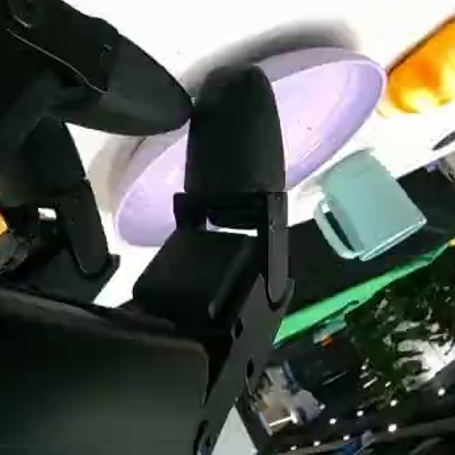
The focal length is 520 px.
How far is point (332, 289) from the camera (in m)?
1.016
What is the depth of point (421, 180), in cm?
116.0
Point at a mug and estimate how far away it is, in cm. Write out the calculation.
Location: (376, 216)
Opposite edges: (325, 238), (396, 182)
Apparent span = sqrt((396 - 325)^2 + (238 - 182)^2) = 90 px
True span ≈ 9.3 cm
Depth = focal length * true span / apparent span = 520 * 9.3 / 90 = 53.7 cm
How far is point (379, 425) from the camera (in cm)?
435.1
